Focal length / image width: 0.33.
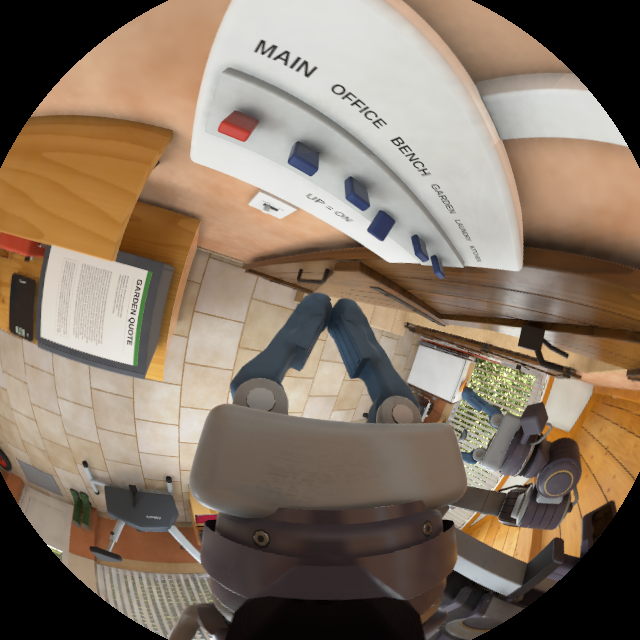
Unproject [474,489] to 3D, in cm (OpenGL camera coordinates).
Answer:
(34.9, -38.3, -28.0)

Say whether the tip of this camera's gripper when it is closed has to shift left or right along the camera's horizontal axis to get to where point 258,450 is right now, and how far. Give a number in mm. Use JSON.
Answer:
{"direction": "left", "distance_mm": 18}

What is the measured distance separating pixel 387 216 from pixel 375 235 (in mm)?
20

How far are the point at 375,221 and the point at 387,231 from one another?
15 mm

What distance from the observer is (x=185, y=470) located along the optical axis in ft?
4.489

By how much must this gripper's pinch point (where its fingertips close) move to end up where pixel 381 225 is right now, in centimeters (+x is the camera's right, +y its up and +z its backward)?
(4.5, 7.2, -3.6)

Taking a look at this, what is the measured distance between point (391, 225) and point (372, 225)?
1.8cm

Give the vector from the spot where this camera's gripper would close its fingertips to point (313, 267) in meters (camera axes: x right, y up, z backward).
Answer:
(-0.026, 0.158, -0.528)

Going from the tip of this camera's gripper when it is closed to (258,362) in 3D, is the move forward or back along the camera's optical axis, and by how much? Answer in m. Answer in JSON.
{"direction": "back", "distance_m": 0.047}

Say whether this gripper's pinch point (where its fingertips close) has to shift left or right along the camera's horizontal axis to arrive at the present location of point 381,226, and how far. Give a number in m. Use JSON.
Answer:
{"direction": "right", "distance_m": 0.045}

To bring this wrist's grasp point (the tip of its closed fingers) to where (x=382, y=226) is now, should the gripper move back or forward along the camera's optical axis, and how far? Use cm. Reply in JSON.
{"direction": "forward", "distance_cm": 3.7}

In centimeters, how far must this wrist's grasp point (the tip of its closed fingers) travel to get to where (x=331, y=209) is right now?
12.9

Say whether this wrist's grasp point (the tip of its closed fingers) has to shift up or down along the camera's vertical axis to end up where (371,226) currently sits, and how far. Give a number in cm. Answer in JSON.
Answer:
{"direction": "up", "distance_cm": 7.1}

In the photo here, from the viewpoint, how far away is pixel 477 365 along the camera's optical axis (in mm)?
4340

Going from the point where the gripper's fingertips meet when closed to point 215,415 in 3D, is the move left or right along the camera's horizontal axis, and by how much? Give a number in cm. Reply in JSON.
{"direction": "left", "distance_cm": 2.9}

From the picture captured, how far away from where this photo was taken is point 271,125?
0.279 feet

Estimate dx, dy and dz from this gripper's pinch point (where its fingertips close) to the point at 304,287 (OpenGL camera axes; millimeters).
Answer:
(-106, 206, -1252)

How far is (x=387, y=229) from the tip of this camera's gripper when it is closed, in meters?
0.097

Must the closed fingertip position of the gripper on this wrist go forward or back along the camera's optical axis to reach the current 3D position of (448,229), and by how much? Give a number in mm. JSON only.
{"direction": "forward", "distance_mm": 30}

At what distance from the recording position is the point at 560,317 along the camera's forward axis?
219 millimetres
